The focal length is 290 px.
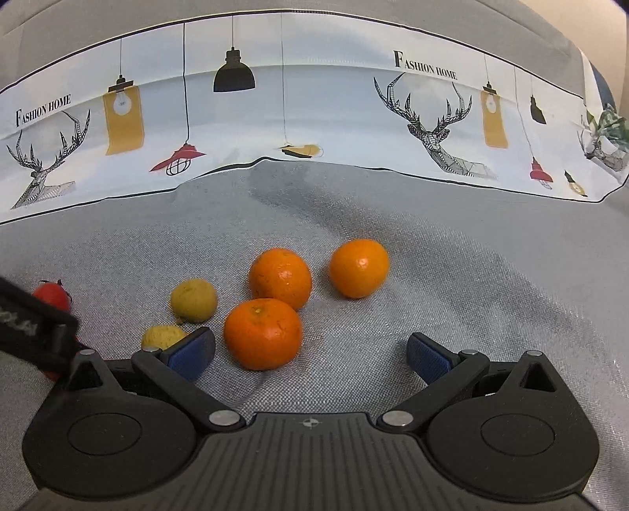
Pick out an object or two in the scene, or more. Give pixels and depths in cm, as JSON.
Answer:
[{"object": "grey cloth", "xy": [452, 283], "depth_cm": 17.7}]

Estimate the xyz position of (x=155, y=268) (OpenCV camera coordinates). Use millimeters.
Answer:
(-103, 3, 174)

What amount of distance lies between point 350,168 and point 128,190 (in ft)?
0.761

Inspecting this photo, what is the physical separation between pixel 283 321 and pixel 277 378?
1.04 inches

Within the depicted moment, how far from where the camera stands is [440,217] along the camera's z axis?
0.776 ft

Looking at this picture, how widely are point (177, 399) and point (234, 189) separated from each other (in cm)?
21.6

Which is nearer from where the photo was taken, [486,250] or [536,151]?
[486,250]

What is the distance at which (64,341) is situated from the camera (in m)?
0.074

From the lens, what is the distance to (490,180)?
0.361 meters

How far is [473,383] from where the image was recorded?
0.233ft

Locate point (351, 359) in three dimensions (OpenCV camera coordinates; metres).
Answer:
(0.019, 0.045, 0.135)

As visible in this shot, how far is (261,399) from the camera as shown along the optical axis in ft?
0.380

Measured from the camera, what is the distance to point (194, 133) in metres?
0.344

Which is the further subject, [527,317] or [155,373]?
[527,317]

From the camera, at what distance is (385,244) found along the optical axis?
0.202 meters

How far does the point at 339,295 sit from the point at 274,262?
0.042 m

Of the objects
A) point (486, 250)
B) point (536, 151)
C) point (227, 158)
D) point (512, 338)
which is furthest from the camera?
point (536, 151)

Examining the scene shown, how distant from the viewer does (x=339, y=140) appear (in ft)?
1.162
